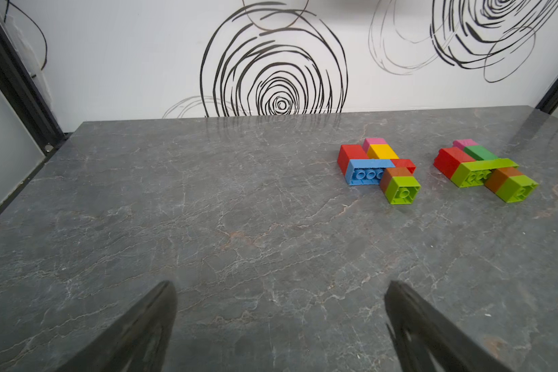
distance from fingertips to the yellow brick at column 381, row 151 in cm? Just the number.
31.5

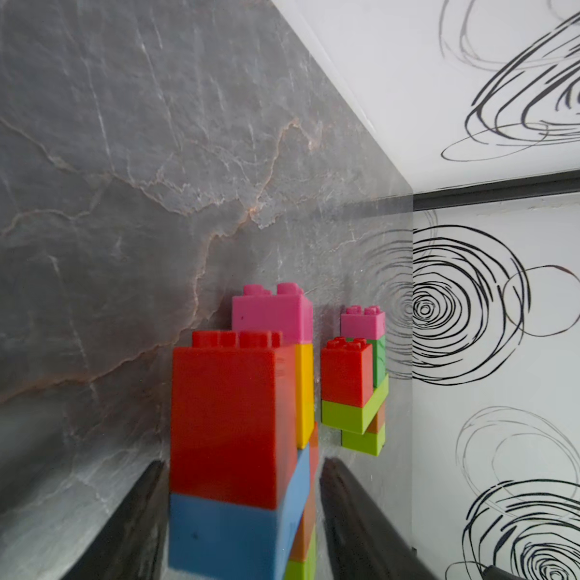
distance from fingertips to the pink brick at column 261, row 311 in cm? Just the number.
6.2

